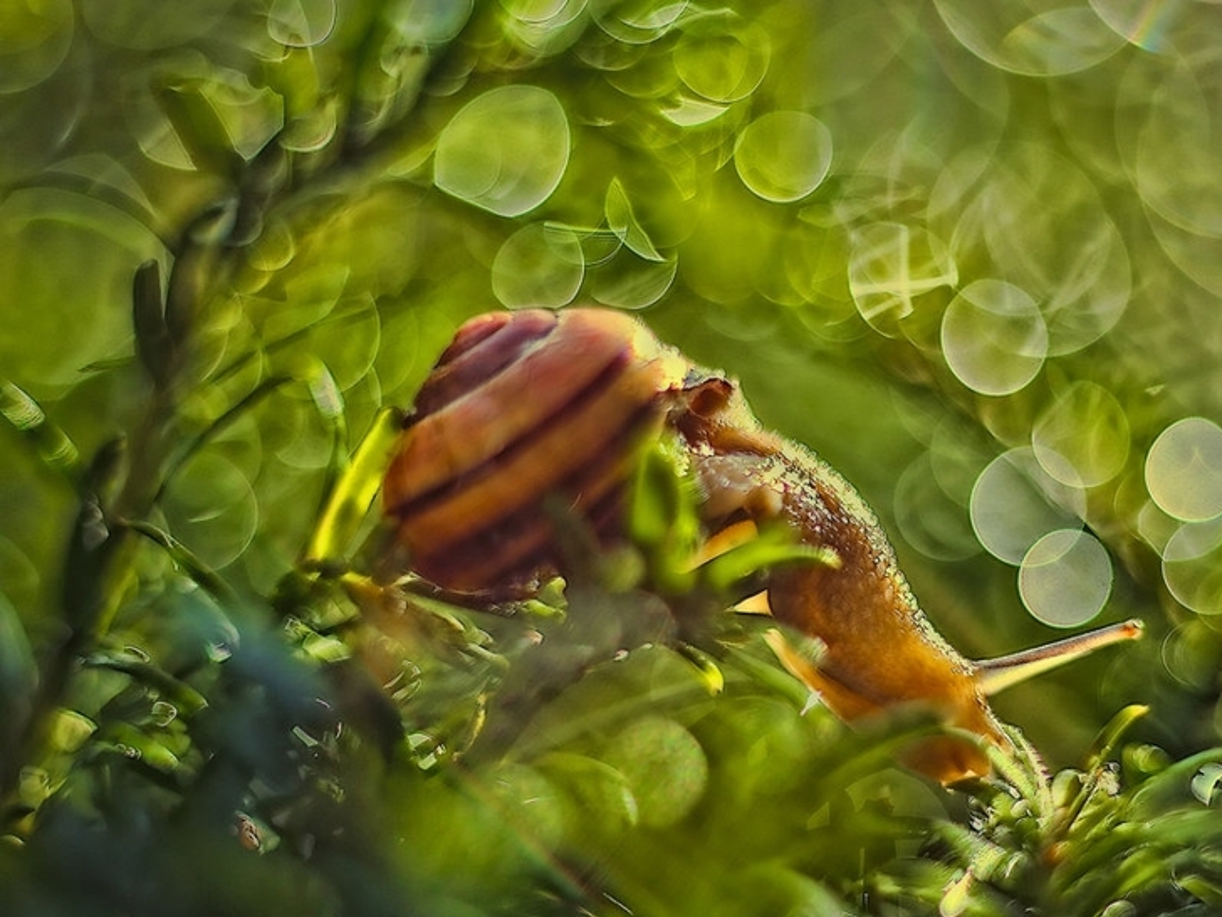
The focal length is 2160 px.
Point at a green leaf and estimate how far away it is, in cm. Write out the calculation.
Pixel: (355, 491)
Endpoints: (316, 565), (395, 408)
Size in pixels = √((395 - 316)² + (565 - 408)²) = 176 px
Actual size ≈ 1.1 cm
Distance from the camera = focal length × actual size / size in pixels = 2160 × 1.1 / 176 = 13.5 cm
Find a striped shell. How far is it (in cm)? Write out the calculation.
Pixel: (522, 444)
Endpoints: (415, 571), (630, 319)
Size in pixels = √((630 - 415)² + (571 - 319)²) = 331 px
Actual size ≈ 2.1 cm
Distance from the camera = focal length × actual size / size in pixels = 2160 × 2.1 / 331 = 13.7 cm
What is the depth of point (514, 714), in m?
0.11
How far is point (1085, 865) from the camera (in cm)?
12.1
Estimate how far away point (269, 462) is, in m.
0.21
